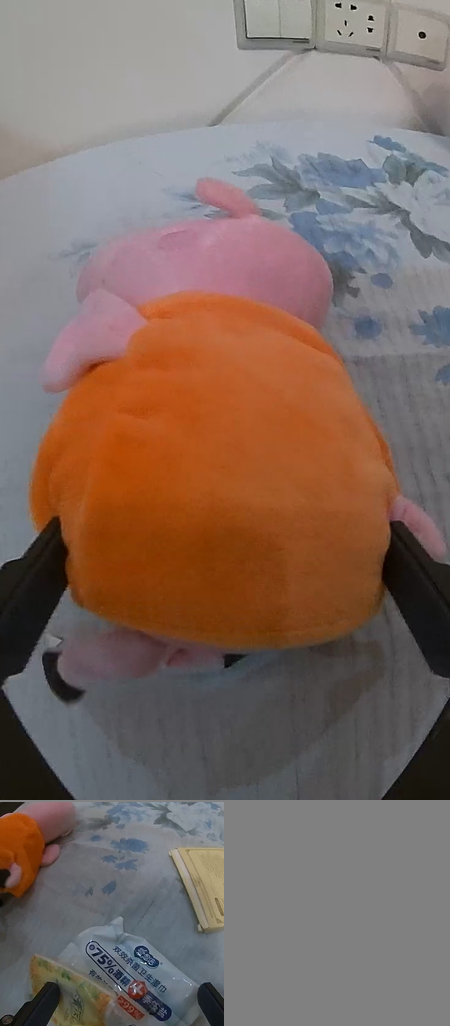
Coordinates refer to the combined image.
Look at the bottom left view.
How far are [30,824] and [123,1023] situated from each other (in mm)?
208

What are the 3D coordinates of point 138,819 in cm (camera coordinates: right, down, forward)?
(3.5, -14.1, 21.8)

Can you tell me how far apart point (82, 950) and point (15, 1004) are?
92mm

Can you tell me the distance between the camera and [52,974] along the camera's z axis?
0.10 metres

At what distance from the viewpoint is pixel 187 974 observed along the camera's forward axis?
4.45 inches

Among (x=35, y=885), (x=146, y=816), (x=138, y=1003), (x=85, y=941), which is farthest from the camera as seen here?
(x=146, y=816)

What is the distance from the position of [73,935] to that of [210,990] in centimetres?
11.6

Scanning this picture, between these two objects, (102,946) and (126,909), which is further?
(126,909)

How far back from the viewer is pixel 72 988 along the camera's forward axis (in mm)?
96

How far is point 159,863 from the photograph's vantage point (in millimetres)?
168

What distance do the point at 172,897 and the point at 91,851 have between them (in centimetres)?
11.2

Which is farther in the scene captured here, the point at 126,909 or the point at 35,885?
the point at 35,885

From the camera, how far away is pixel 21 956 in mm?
145

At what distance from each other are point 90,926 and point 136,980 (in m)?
0.07

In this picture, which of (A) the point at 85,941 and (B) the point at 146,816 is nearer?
(A) the point at 85,941

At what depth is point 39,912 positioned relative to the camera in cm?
16.5

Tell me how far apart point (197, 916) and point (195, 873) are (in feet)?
0.15

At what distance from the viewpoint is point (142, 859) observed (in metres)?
0.17

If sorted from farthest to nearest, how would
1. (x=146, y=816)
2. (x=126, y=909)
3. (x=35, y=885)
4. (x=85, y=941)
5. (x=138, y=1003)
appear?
(x=146, y=816), (x=35, y=885), (x=126, y=909), (x=85, y=941), (x=138, y=1003)

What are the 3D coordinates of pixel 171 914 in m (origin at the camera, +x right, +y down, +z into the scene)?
(0.051, 0.000, 0.139)

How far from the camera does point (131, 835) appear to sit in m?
0.20

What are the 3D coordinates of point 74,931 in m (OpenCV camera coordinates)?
(-0.034, 0.015, 0.147)

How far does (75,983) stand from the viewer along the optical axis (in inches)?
3.78
